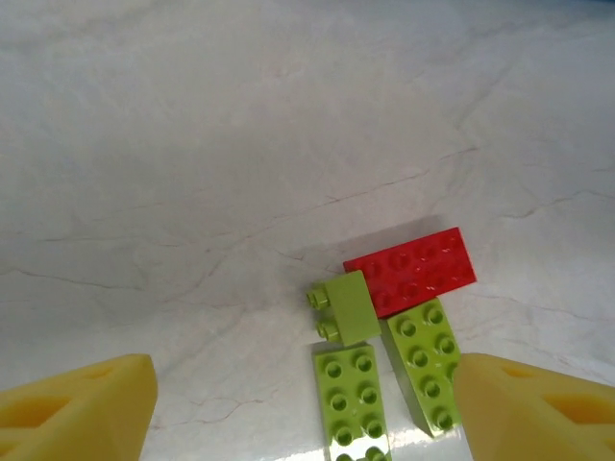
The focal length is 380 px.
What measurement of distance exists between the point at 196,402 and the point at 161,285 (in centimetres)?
6.1

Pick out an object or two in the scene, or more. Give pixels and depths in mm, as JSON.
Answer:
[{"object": "green legos", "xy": [350, 399], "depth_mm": 189}]

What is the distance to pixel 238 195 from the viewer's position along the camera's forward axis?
20.5cm

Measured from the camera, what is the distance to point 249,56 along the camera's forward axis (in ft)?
0.714

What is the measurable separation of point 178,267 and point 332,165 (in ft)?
0.333

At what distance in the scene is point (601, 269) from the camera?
239 mm

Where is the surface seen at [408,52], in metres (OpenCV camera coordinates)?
(0.068, -0.114, 0.237)

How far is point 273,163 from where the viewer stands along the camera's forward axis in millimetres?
211

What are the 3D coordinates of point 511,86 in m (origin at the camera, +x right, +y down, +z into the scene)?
(0.139, -0.096, 0.247)

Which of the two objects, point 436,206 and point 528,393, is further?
point 436,206

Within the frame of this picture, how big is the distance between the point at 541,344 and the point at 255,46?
0.804ft

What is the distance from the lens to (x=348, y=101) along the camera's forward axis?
0.225 meters

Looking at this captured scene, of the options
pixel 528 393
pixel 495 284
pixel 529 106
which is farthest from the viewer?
pixel 529 106

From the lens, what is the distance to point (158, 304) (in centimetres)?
18.9

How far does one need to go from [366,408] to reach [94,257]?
15.6 cm

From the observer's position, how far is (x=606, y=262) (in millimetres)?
240

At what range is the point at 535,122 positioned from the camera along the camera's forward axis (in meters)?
0.247

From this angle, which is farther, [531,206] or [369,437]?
[531,206]
